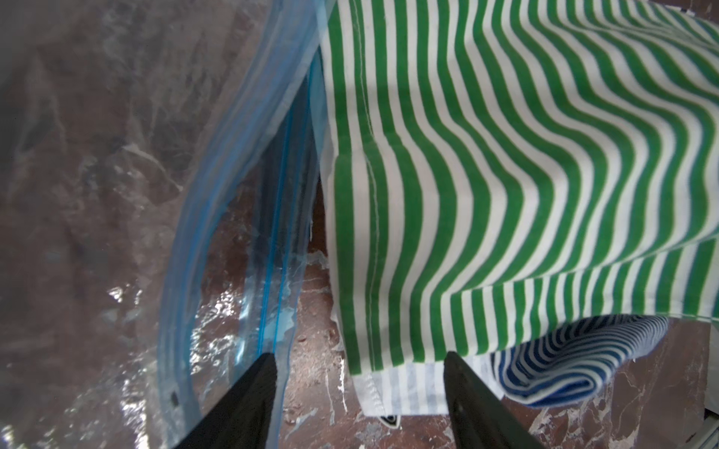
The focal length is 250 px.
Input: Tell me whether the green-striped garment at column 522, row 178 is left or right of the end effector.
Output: Right!
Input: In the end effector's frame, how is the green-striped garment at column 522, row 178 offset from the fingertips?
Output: 2.3 inches right / 2.4 inches up / 0.9 inches forward
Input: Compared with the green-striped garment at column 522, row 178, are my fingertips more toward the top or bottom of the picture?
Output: Bottom
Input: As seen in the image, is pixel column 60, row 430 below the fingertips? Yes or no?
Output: Yes
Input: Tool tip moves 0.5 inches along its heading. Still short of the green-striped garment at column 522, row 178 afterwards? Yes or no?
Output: Yes
